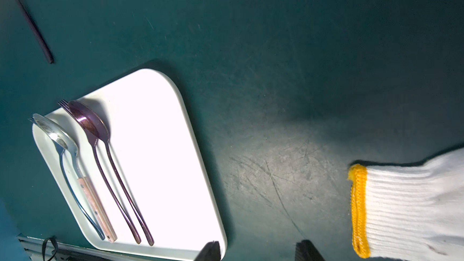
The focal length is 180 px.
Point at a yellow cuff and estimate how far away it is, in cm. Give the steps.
Position in the image: (357, 175)
Edges: (357, 164), (360, 257)
Size in pixels = √((360 - 357)² + (257 - 164)²) = 93 px
Real size ≈ 7.8 cm
Distance = focal length × real size / size in pixels = 180 × 7.8 / 93 = 15.1 cm
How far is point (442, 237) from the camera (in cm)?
13.4
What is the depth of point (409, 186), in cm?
13.3
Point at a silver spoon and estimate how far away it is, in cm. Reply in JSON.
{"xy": [64, 143], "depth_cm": 26.5}
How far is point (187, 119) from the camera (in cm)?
18.0
